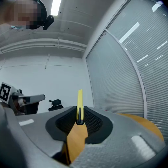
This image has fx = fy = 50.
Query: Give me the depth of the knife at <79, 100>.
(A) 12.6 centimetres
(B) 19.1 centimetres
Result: (A) 12.6 centimetres
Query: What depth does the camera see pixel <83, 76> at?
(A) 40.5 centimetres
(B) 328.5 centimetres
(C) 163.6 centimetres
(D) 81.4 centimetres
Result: (C) 163.6 centimetres
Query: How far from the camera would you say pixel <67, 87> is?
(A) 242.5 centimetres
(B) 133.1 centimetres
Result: (B) 133.1 centimetres
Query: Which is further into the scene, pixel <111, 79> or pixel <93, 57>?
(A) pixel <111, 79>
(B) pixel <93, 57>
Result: (B) pixel <93, 57>
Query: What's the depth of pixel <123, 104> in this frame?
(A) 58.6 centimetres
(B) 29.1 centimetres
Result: (A) 58.6 centimetres
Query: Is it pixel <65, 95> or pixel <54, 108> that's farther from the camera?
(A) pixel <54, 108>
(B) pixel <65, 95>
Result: (B) pixel <65, 95>
